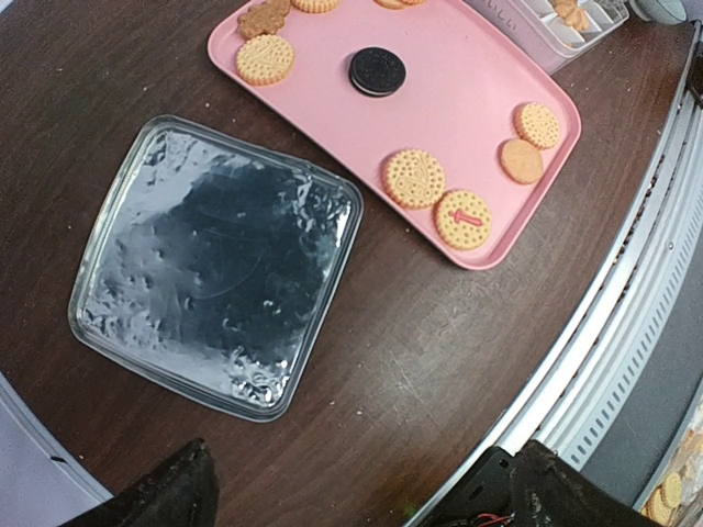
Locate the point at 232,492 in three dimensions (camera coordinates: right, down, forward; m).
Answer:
(-0.101, 0.170, 0.244)

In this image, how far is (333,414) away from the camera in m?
0.26

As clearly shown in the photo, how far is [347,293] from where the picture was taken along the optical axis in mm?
268

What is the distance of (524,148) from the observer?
0.29 metres

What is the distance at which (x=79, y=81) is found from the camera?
0.24 meters

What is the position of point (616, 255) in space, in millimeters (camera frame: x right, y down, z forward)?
(261, -20, 316)

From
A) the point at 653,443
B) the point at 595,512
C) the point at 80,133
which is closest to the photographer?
the point at 595,512

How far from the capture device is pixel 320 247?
0.866ft

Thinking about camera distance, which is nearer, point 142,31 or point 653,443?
point 142,31

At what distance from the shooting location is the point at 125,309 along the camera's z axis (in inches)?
9.30

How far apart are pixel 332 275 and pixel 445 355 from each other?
0.11m

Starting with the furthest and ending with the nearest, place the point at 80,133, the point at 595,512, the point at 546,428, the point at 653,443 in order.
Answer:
1. the point at 653,443
2. the point at 546,428
3. the point at 80,133
4. the point at 595,512

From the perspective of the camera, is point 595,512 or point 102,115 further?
point 102,115

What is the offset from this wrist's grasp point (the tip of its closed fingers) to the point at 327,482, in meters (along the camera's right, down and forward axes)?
(-0.027, 0.109, 0.164)

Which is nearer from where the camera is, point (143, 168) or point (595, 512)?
point (595, 512)

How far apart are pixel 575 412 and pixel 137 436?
0.38m

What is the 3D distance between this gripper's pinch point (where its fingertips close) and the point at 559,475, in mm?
51

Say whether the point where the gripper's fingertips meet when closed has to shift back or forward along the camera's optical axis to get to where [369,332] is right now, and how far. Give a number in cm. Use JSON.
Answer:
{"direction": "forward", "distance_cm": 17.6}

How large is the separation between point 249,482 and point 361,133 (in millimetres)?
285

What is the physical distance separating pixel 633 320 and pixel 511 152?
0.22 metres

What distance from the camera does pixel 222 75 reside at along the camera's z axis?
0.26m

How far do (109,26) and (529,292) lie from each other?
1.521 ft

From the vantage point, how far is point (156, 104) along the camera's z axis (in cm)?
24.9

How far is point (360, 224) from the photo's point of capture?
0.27m

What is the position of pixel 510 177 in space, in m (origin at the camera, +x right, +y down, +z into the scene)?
(0.127, -0.083, 0.291)

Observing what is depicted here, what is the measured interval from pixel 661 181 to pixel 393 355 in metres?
0.39

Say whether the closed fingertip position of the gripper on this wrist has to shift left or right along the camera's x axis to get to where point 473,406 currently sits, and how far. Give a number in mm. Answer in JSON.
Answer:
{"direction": "right", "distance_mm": 91}
